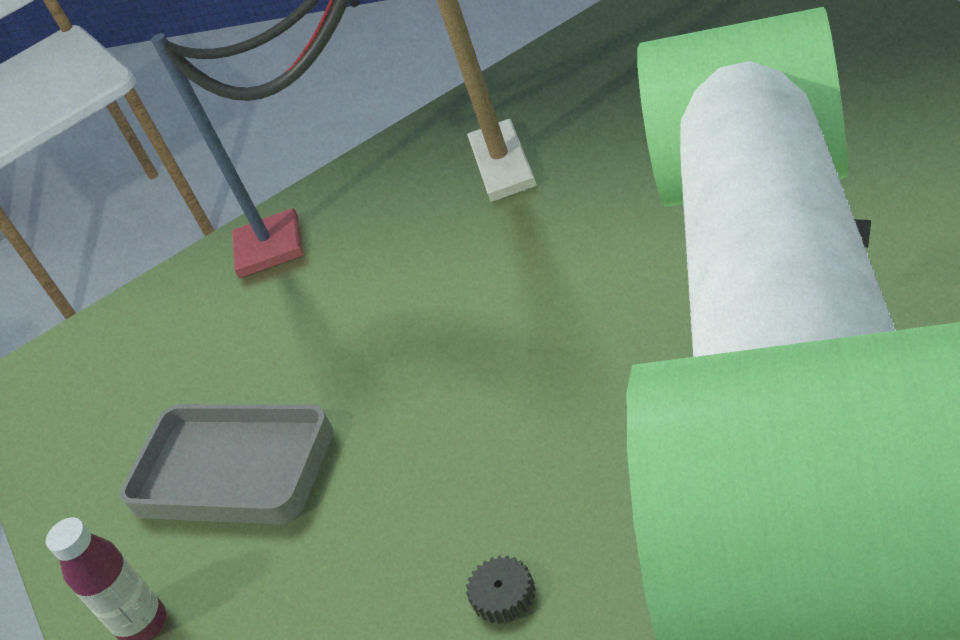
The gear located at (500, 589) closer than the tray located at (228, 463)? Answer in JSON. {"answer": true}
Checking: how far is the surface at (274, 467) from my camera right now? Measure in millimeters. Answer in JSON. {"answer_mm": 1076}
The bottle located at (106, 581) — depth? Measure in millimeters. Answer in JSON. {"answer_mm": 930}
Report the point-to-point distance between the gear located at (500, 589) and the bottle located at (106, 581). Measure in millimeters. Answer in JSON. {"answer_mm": 303}
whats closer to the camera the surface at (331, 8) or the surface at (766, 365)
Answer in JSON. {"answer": "surface at (766, 365)"}
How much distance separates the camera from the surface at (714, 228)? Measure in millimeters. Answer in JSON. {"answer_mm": 527}
